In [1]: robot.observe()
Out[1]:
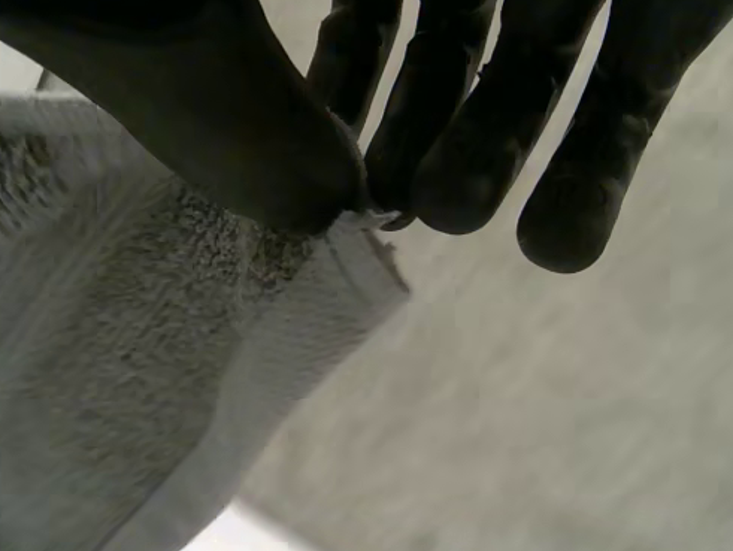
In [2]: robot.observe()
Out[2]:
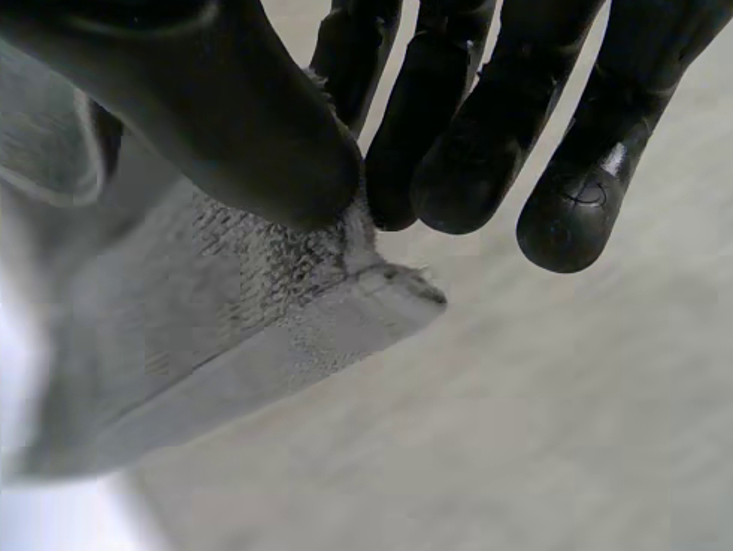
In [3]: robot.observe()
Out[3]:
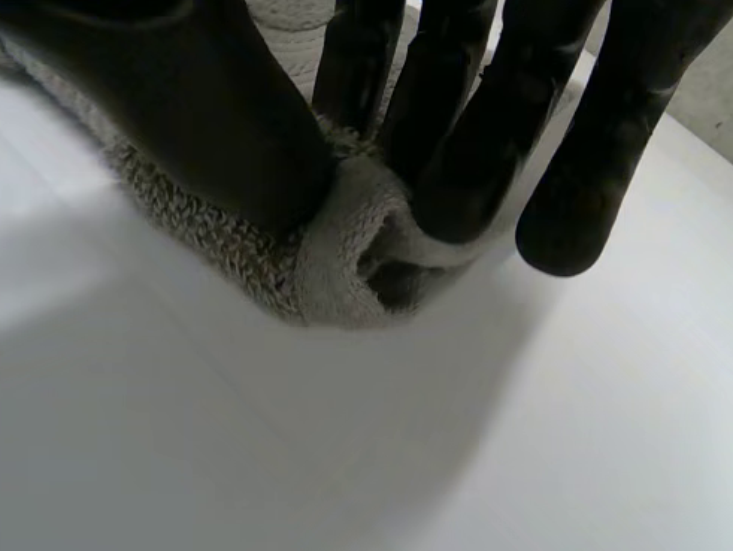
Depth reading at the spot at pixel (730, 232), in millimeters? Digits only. 446
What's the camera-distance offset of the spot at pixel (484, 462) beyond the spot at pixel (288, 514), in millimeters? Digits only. 43
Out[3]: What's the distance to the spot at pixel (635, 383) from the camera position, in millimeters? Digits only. 317
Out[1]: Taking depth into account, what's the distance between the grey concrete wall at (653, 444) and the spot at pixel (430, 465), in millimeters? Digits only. 218
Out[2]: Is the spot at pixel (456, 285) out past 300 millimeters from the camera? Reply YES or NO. YES.
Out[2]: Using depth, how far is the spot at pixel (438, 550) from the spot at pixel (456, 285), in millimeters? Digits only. 250
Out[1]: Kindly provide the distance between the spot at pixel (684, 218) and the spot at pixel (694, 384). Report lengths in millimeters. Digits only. 155
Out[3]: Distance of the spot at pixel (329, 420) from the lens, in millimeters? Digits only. 236
